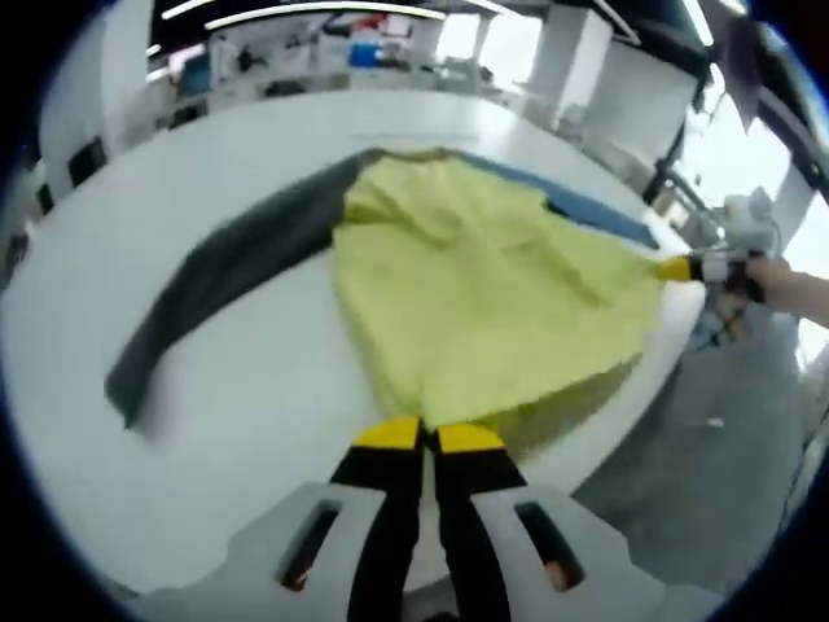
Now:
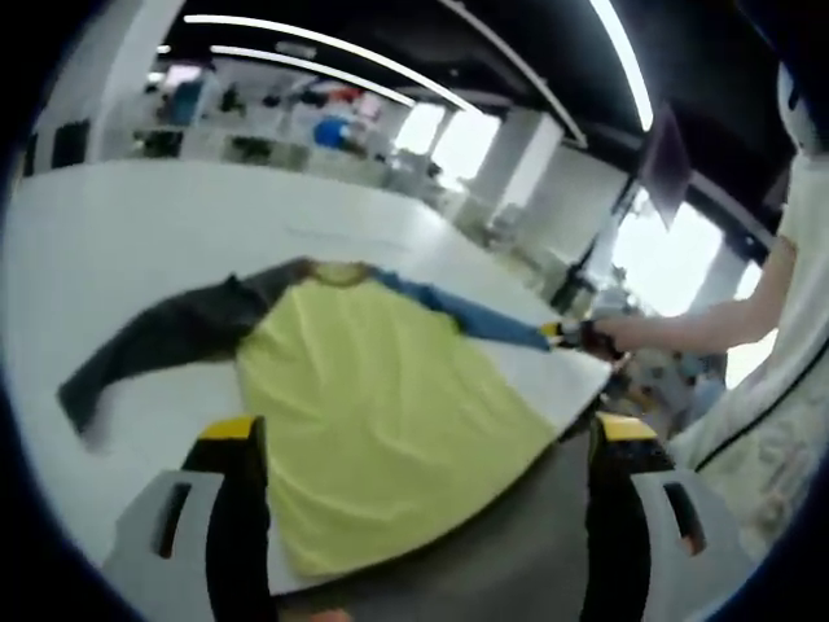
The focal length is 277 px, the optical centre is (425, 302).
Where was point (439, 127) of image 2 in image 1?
[479, 33]
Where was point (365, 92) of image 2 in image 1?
[389, 15]
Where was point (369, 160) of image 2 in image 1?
[415, 72]
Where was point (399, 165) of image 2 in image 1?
[448, 73]
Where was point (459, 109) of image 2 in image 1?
[494, 14]
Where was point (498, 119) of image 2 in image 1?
[539, 19]
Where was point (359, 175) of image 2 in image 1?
[409, 84]
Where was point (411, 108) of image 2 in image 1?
[442, 20]
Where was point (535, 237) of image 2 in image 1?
[603, 137]
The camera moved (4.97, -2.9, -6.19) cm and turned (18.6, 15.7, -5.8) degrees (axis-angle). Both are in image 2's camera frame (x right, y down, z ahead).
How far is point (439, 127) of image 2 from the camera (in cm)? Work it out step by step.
In image 1: (479, 33)
Lens distortion: too large to triangulate
Depth ≈ 602.7 cm
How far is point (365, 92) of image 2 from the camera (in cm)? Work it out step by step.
In image 1: (389, 15)
Lens distortion: too large to triangulate
Depth ≈ 623.5 cm
